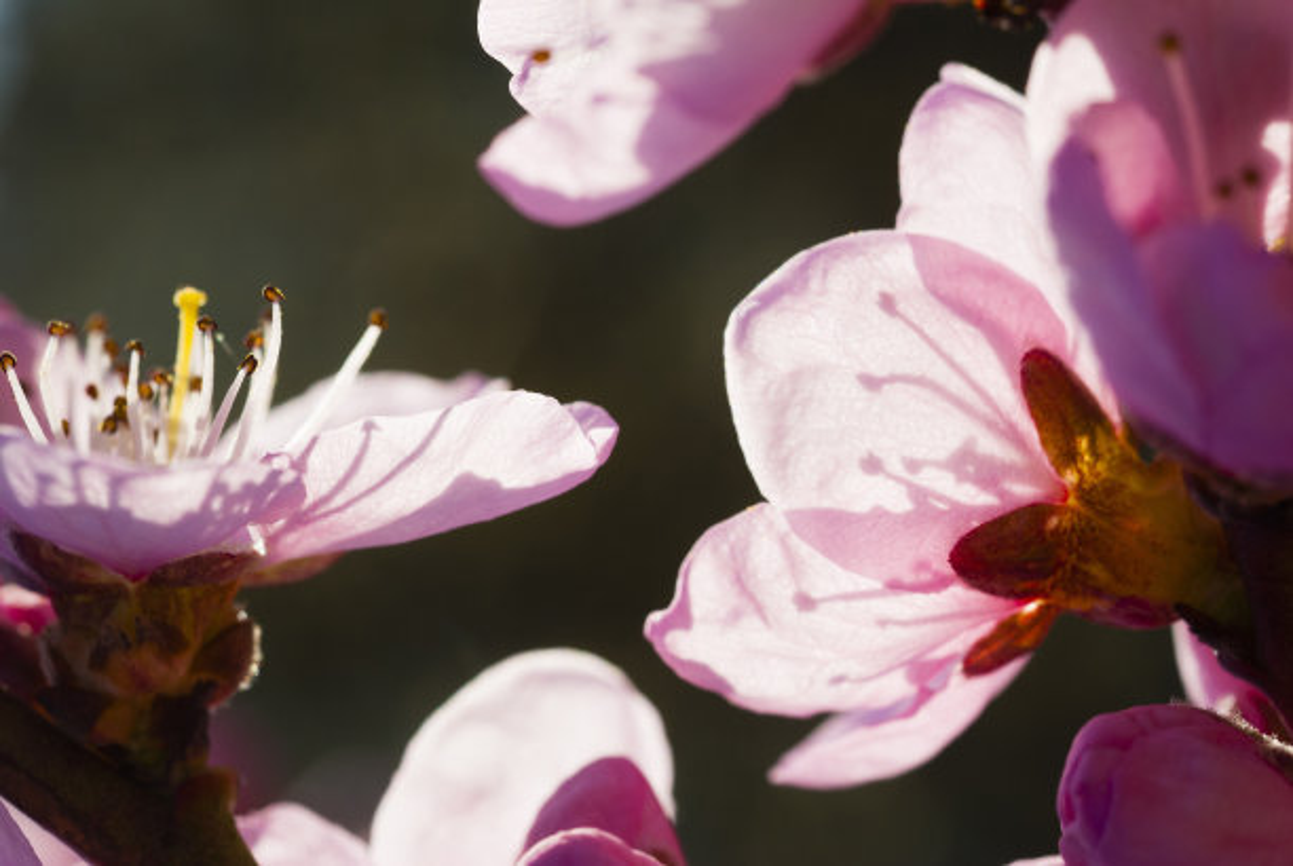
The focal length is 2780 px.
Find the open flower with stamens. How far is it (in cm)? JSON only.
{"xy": [926, 467], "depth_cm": 12.4}
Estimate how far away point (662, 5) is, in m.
0.109
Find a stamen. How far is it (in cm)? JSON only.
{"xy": [1188, 121], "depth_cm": 10.9}
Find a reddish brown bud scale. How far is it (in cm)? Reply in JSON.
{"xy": [1010, 638], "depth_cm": 13.3}
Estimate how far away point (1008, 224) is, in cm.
12.3
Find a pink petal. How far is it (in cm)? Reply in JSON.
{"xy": [799, 624], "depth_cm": 12.9}
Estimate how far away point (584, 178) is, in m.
0.107
